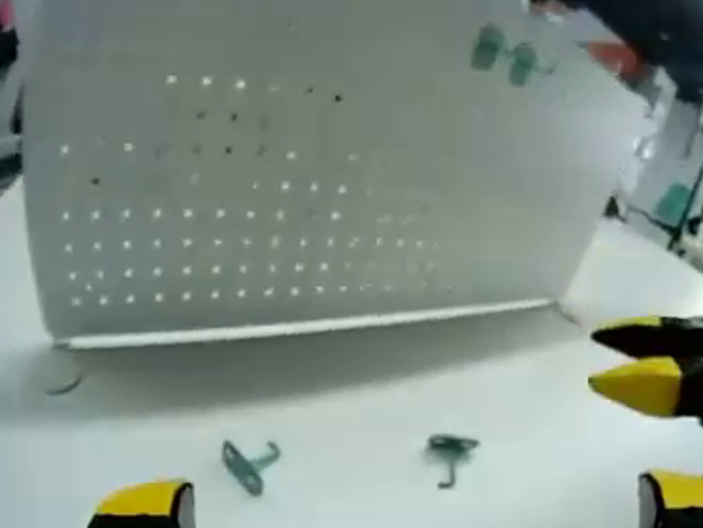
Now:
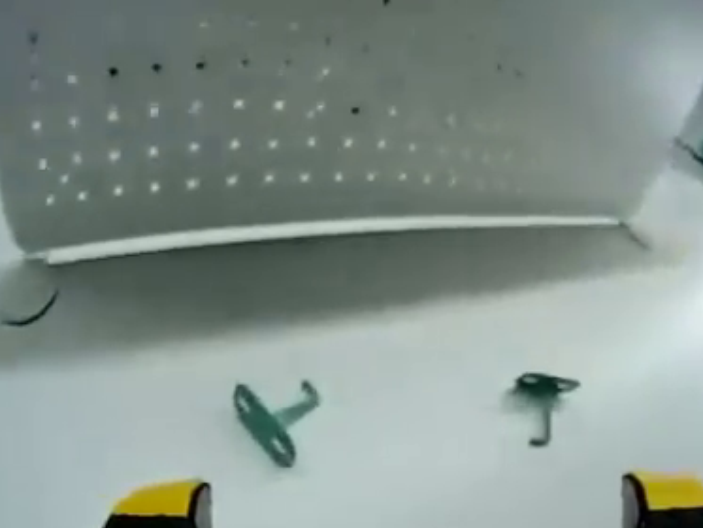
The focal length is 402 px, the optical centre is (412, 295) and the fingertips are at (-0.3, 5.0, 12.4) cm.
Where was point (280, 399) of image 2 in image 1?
[254, 452]
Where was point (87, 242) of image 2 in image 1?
[104, 334]
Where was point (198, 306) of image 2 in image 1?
[194, 387]
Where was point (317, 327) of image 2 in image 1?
[283, 402]
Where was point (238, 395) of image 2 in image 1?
[225, 447]
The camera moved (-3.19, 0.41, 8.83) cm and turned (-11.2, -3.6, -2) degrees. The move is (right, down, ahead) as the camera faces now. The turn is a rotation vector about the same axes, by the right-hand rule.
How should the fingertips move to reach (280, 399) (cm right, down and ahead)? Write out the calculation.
Same point in image 1: (254, 452)
Lens distortion: too large to triangulate
Depth ≈ 19.3 cm
Right of the camera ≈ -6.7 cm
Down from the camera ≈ 5.3 cm
From the fingertips = (right, down, depth) − fingertips = (-6.7, 5.3, 19.3) − (-0.3, 5.0, 12.4) = (-6.4, 0.3, 6.9) cm
Would closing now pinch that exact spot? no
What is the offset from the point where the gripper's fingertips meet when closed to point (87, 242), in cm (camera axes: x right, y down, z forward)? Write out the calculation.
Same point in image 1: (104, 334)
Lens distortion: large, but it mostly cancels out here
Without the rotation = (104, 334) rotated by (11.2, 3.6, 2) degrees = (142, 245)
Parallax in x = 142 − 87 = 55 px
Pixels from centre = 142 − 412 = -270 px
Depth = (focal length × move right − pixels from centre × move ahead) / parallax = (402 × (-3.19) − (-270) × 8.83) / 55 = (-1282.38 − (-2384.1)) / 55 = 1101.72 / 55 = 20.0 cm
Right of the camera ≈ -21.6 cm
Down from the camera ≈ -3.5 cm
From the fingertips = (right, down, depth) − fingertips = (-21.6, -3.5, 20.0) − (-0.3, 5.0, 12.4) = (-21.3, -8.5, 7.6) cm
Would closing now pinch that exact spot? no
